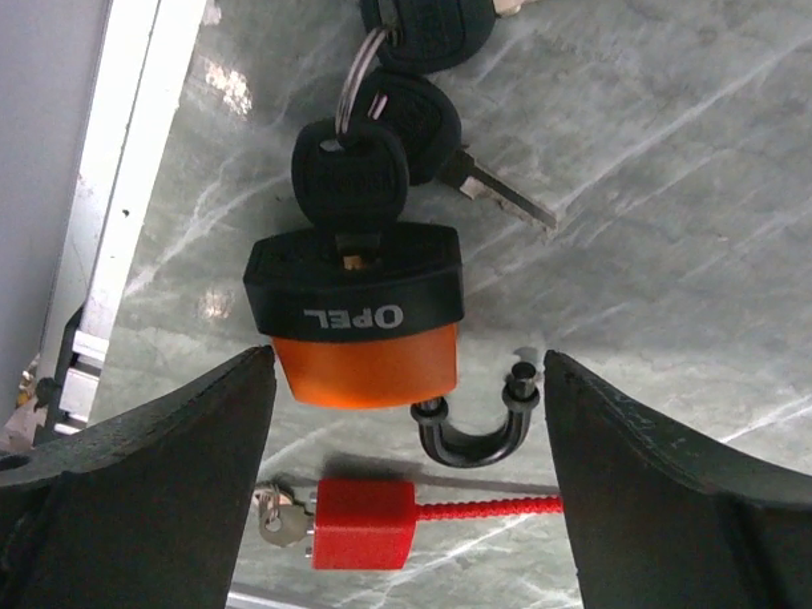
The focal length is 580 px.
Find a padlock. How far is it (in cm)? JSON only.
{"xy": [356, 297], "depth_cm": 11.6}
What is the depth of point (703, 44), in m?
0.112
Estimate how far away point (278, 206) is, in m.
0.132
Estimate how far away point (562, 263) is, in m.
0.142
